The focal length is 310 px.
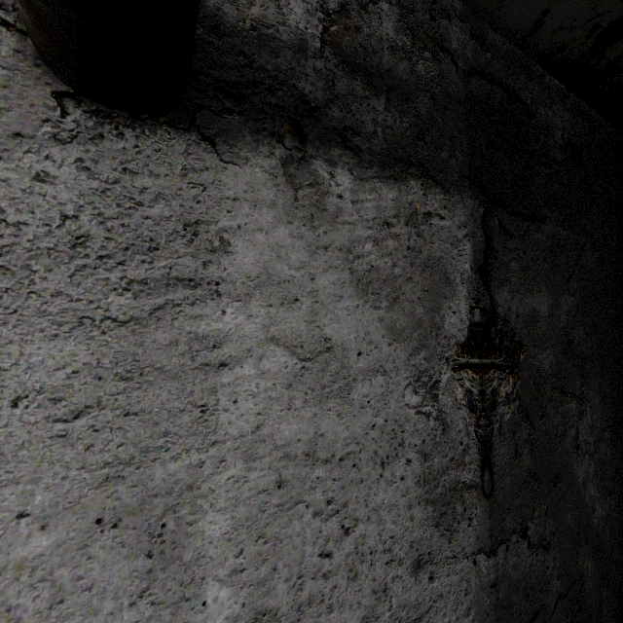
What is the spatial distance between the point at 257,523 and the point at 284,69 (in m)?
2.30

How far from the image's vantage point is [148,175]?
1334 mm

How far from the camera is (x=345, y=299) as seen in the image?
68.1 inches

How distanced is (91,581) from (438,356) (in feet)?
6.40

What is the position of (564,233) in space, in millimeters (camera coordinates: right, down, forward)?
(2450, -760, 3021)

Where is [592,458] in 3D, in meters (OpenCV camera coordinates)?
(2.48, 1.29, 2.75)

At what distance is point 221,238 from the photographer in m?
1.45

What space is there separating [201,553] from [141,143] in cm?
172

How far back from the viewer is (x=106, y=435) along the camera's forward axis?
1.15 m

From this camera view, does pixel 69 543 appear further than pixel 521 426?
No

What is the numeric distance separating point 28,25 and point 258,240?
3.51 feet

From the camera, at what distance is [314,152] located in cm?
176

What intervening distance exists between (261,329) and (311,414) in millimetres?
490

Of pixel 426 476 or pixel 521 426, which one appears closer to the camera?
pixel 426 476

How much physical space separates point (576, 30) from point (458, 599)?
15.4ft

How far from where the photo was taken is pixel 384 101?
2076 mm

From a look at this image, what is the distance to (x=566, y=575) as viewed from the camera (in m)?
2.36

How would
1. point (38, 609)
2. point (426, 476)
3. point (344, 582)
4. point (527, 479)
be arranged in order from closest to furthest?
point (38, 609)
point (344, 582)
point (426, 476)
point (527, 479)

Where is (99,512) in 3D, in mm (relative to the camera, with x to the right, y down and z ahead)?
(-760, 722, 1118)

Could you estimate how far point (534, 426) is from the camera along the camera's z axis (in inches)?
94.7

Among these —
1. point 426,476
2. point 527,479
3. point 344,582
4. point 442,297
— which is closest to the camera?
point 344,582

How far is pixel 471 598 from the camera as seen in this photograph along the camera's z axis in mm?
1889
